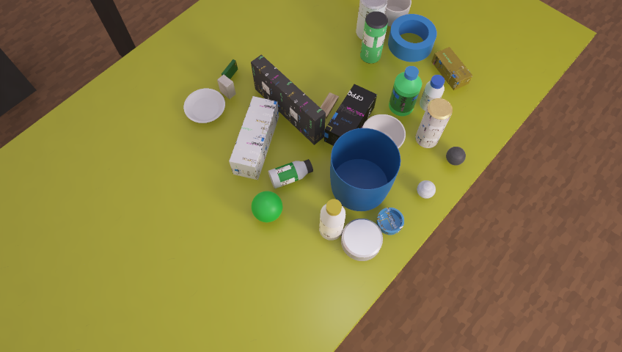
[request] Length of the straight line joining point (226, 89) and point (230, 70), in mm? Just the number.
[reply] 66
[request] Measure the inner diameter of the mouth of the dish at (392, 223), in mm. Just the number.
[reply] 49
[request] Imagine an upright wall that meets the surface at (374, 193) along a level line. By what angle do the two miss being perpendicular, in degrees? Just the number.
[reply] 89
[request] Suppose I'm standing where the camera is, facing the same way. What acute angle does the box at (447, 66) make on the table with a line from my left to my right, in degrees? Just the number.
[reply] 63
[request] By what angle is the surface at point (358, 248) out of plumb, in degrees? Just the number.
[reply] 90
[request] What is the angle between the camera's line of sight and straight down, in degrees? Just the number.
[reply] 25
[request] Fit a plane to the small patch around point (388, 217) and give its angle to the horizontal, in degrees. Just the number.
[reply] 0
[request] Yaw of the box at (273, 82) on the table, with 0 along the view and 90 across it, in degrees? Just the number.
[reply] 44
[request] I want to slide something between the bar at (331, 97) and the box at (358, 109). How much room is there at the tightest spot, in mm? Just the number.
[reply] 25
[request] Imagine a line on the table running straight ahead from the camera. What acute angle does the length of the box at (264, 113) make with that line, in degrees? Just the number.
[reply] 13
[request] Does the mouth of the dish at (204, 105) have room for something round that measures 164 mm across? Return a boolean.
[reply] False
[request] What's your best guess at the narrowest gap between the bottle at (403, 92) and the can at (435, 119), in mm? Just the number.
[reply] 50
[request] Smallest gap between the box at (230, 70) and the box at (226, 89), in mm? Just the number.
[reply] 8
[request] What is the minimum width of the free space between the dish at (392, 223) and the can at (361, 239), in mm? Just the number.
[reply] 6
